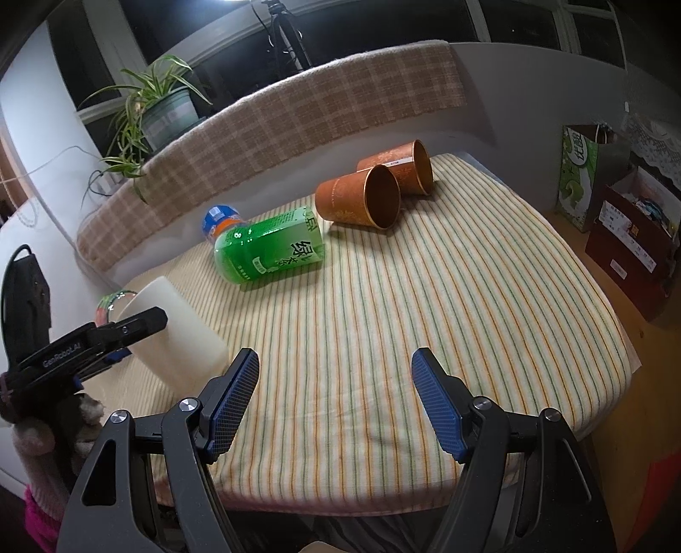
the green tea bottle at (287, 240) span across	5.7 cm
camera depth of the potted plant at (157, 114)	37.9 cm
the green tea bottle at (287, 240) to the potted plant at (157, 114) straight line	48.2 cm
